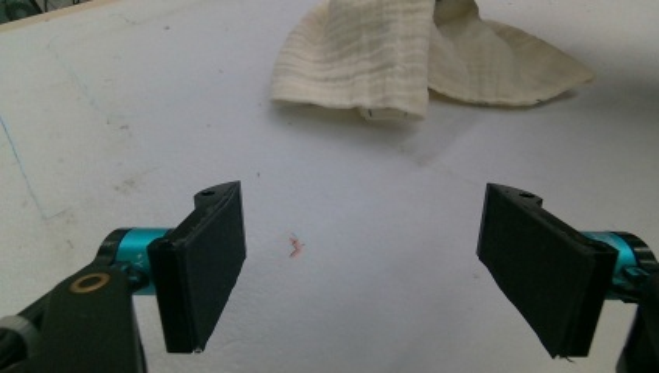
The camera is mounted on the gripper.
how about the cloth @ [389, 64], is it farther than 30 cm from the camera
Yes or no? No
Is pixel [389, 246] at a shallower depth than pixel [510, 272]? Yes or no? No
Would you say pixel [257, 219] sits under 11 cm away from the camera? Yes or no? No
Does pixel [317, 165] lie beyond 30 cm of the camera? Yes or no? No
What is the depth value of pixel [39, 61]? 28.2 cm
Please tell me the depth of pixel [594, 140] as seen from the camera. 22.1 cm
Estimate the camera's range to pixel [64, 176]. 19.5 cm
